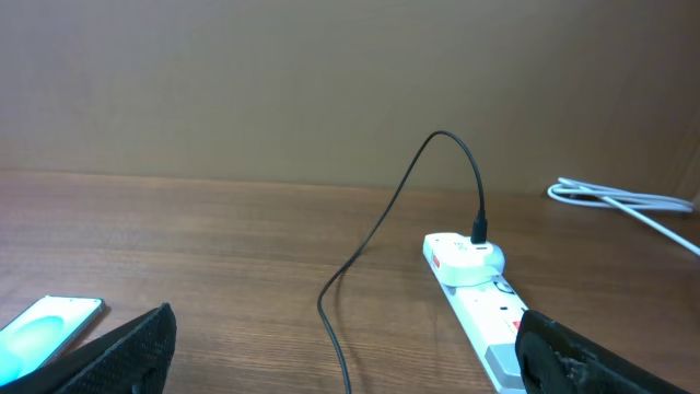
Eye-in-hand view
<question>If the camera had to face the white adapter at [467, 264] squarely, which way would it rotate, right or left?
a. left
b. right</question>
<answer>b</answer>
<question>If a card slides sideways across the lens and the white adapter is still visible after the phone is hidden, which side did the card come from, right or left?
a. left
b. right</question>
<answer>a</answer>
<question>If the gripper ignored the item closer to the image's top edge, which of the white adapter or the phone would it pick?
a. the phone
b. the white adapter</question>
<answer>a</answer>
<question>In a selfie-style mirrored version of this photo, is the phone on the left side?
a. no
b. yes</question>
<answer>a</answer>
